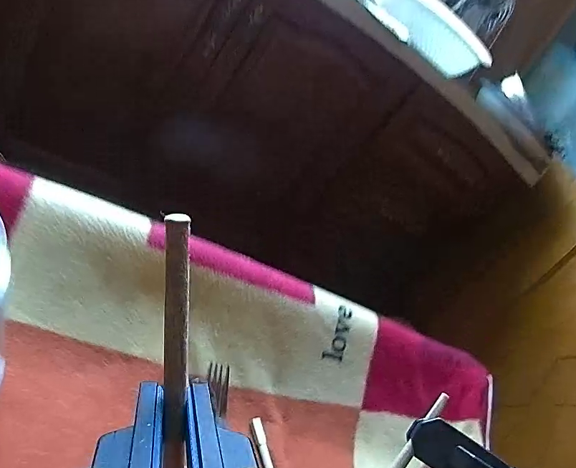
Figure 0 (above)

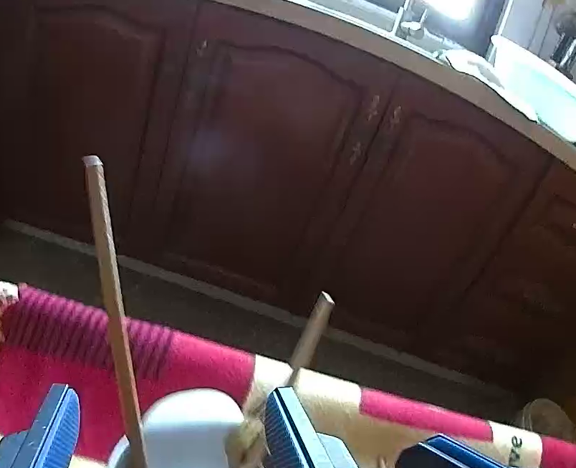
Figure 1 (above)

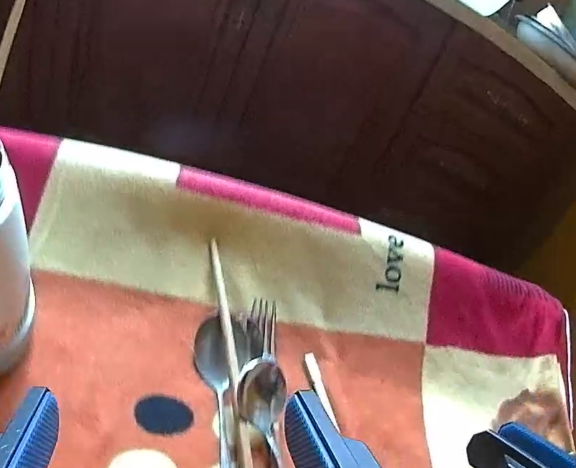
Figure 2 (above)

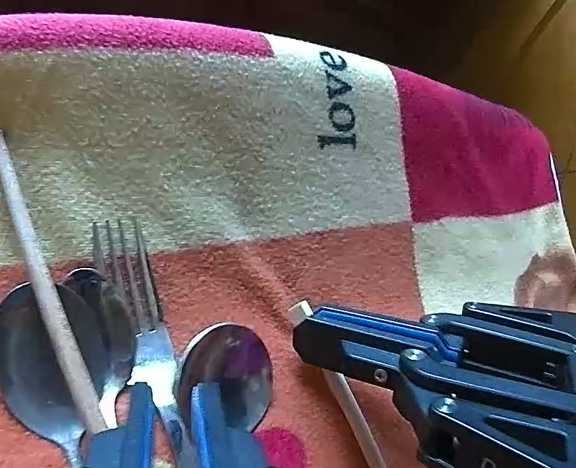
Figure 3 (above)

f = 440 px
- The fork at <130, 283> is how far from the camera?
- It's about 0.149 metres away.
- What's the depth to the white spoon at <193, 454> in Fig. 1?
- Around 0.190 metres.
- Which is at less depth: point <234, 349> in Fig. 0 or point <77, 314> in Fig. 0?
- That would be point <77, 314> in Fig. 0.
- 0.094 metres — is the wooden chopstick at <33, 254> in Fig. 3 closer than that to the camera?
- No.
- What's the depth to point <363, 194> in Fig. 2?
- It's 1.176 metres away.
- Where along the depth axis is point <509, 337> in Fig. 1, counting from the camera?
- 1.154 metres from the camera.
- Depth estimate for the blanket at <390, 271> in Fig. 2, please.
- Looks like 0.387 metres.
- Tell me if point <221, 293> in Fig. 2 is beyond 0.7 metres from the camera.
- No.
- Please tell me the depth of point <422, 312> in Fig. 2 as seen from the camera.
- I'd say 0.390 metres.
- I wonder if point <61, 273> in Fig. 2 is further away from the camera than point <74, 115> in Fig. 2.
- No.
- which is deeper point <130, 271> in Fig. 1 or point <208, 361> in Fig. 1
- That would be point <130, 271> in Fig. 1.
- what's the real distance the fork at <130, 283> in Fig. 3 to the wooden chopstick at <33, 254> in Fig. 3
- About 0.037 metres, straight-line.
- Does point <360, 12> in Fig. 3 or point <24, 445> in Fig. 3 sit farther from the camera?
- I'd go with point <360, 12> in Fig. 3.
